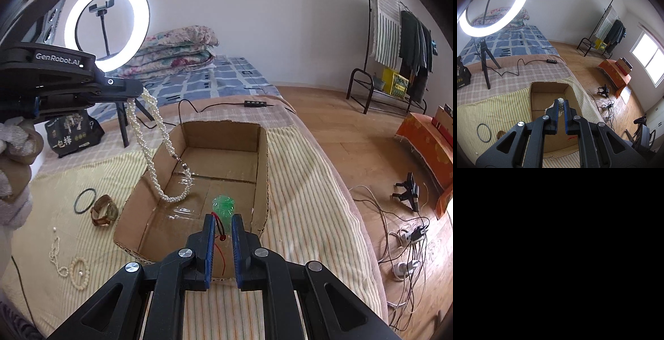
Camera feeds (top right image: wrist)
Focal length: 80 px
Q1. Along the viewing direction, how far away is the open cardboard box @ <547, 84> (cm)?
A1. 30.2 cm

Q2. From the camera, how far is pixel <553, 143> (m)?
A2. 0.207 m

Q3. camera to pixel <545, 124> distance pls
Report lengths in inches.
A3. 2.7 in

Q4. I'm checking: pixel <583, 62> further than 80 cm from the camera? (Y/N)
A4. Y

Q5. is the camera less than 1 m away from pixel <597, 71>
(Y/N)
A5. N

